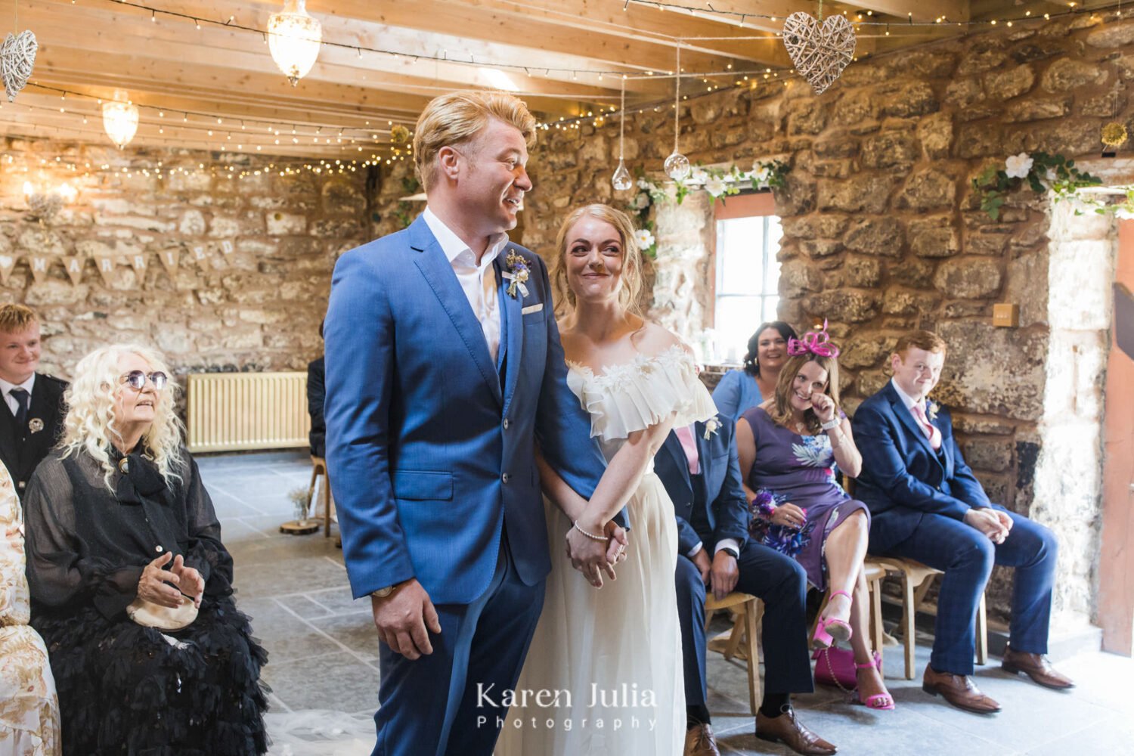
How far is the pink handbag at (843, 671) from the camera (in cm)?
356.2
